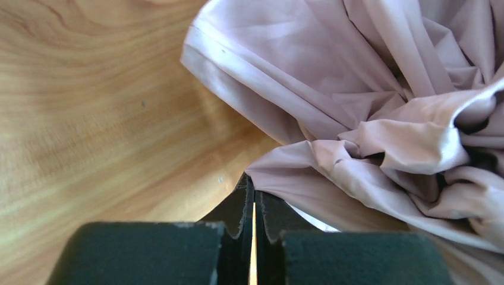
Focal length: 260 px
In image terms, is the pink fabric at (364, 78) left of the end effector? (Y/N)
N.
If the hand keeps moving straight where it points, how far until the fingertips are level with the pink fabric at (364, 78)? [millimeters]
36 millimeters.
